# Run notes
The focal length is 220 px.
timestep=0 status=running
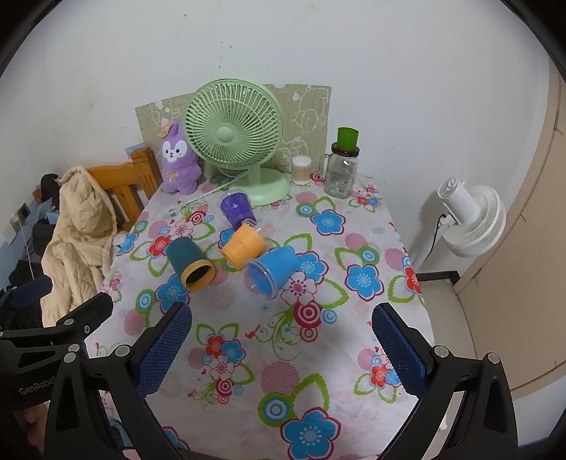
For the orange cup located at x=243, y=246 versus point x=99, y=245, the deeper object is point x=99, y=245.
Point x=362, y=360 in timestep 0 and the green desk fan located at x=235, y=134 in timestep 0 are forty-seven centimetres apart.
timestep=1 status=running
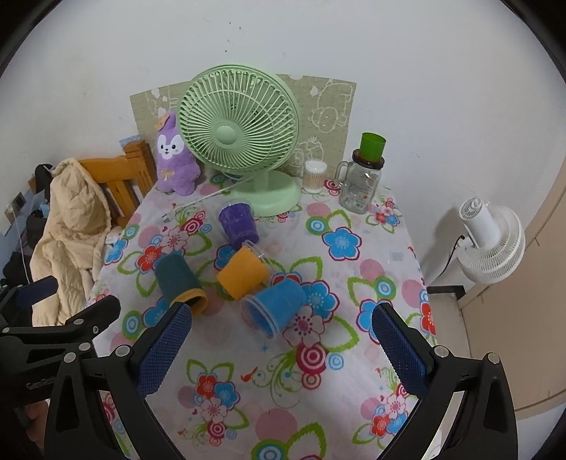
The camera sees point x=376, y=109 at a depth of forty-three centimetres.
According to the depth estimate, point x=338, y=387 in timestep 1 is twenty-seven centimetres from the camera.
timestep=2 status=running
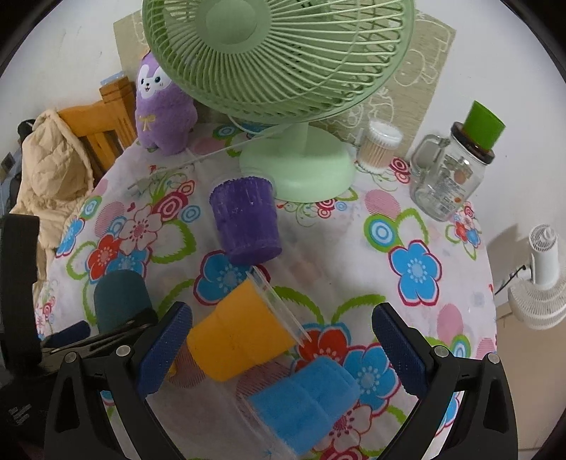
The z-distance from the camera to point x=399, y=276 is twenty-three centimetres.
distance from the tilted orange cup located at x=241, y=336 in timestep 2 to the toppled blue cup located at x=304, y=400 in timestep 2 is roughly six centimetres
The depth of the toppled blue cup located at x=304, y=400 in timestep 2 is twelve centimetres.
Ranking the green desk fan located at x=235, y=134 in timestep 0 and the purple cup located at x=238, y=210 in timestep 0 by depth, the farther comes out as the purple cup.
